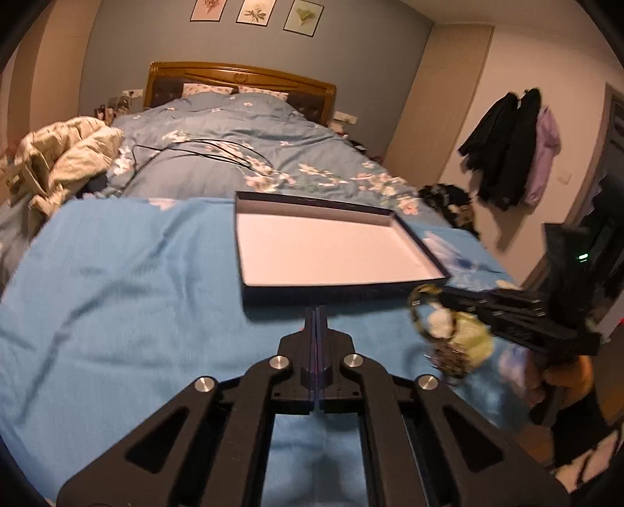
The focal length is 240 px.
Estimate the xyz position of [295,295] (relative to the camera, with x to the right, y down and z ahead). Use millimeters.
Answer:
(-17, 41, 228)

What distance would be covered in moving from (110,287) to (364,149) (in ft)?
8.258

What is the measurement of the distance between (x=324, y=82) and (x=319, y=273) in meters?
2.367

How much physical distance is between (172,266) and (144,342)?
0.095 meters

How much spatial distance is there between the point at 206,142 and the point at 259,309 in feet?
2.202

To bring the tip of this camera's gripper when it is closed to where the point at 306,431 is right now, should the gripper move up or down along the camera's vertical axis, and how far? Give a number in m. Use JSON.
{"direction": "down", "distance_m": 0.098}

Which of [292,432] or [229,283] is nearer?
[292,432]

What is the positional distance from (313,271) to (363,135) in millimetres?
2579

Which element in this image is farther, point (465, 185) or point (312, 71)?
point (312, 71)

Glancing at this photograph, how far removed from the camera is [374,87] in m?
2.048

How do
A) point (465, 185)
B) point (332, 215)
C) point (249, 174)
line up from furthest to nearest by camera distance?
point (465, 185) > point (249, 174) > point (332, 215)

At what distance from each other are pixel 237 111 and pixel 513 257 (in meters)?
2.133

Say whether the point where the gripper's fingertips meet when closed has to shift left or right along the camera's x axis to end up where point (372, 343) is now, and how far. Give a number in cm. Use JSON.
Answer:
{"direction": "right", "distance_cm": 6.1}

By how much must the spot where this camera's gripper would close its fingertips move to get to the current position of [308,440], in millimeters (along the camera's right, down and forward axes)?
(-3, 102, 4)

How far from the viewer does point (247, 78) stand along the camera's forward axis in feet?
5.519

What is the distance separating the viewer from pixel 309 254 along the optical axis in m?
0.312

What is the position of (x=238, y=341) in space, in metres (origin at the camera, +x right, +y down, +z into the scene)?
(-0.064, 0.076, 0.189)

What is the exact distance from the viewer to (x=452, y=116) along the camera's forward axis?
5.401ft

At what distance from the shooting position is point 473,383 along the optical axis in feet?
0.666

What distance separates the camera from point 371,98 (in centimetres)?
213.2

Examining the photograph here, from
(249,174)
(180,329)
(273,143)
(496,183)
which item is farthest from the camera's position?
(496,183)

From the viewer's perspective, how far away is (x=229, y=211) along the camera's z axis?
337mm

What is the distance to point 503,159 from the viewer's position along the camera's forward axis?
1133 mm

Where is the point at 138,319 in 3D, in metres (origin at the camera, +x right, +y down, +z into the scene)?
(-0.154, 0.059, 0.164)

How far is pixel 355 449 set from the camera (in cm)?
13.5

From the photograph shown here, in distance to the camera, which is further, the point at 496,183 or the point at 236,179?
the point at 496,183

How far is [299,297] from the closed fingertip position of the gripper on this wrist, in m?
0.104
